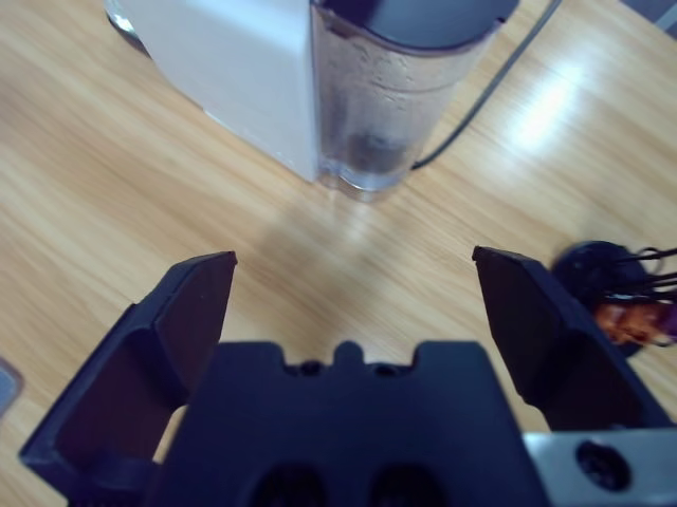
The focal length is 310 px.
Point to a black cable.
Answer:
(497, 80)

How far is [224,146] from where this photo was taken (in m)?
0.292

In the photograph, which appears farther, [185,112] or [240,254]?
[185,112]

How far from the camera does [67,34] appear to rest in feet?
0.993

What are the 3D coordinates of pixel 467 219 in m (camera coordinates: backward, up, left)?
(-0.297, 0.047, -0.113)

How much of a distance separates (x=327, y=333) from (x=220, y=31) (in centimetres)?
21.6

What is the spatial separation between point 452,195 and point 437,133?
0.066 meters

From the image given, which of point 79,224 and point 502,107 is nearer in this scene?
point 79,224

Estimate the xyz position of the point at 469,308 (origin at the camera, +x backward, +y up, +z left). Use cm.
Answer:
(-28.2, -3.6, -10.9)

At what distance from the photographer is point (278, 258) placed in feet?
0.907

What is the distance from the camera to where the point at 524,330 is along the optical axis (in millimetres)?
89

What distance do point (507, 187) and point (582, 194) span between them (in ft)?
0.257

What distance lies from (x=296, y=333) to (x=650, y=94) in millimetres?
464

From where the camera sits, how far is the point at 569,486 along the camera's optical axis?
0.042 meters

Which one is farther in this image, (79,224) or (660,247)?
(660,247)

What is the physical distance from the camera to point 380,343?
27.0 centimetres

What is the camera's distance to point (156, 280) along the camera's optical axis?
26.5cm

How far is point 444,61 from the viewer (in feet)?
0.432
